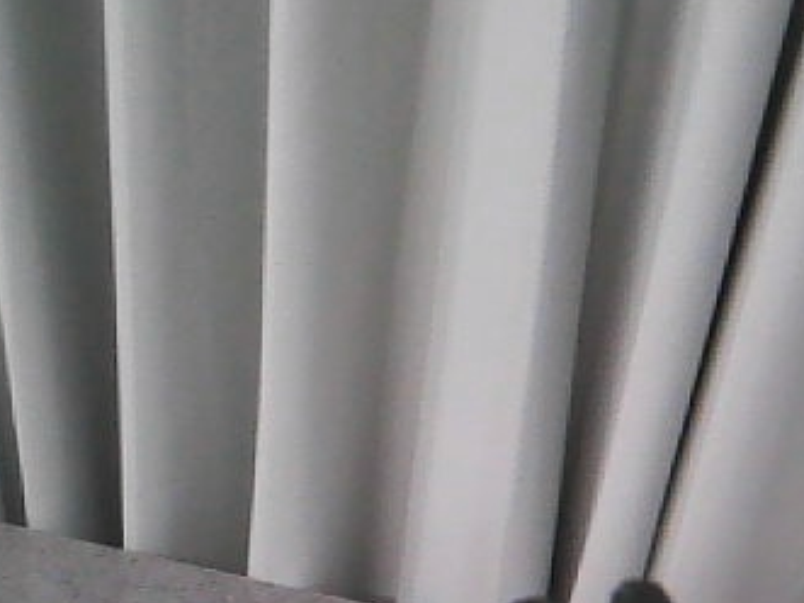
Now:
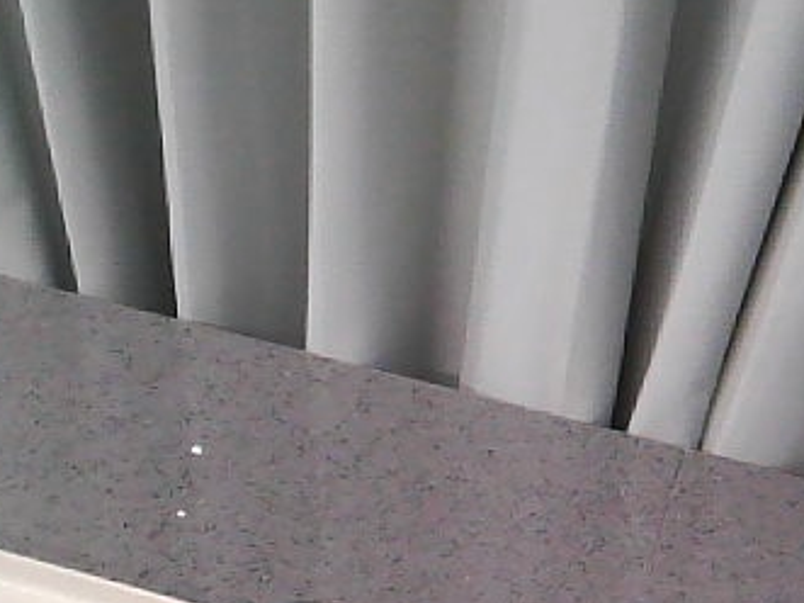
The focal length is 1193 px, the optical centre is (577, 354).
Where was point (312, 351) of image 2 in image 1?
[253, 576]
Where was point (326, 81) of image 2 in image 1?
[280, 325]
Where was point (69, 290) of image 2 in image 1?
[19, 525]
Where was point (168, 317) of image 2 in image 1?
[115, 548]
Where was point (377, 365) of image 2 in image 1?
[318, 589]
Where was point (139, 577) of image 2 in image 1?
out of view
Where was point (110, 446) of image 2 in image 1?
out of view
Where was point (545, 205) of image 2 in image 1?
[478, 432]
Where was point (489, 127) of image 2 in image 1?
[427, 363]
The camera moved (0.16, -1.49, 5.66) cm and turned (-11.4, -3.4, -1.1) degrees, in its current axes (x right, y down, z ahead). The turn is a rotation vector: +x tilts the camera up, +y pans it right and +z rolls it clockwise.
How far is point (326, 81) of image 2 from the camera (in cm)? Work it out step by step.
Same point in image 1: (280, 325)
Lens distortion: small
With the camera's turn undone = (280, 325) rotated by (11.4, 3.4, 1.1) degrees = (351, 80)
Parallax in x = 351 − 326 = 25 px
Pixels from centre = 351 − 577 = -226 px
Depth = (focal length × move right − pixels from centre × move ahead) ÷ parallax = (1193 × 0.16 − (-226) × 5.66) ÷ 25 = (190.88 − (-1279.16)) ÷ 25 = 1470.04 ÷ 25 = 58.8 cm
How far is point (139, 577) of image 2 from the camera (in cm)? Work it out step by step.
Same point in image 1: out of view, so can't triangulate
Estimated depth ≈ 55.1 cm
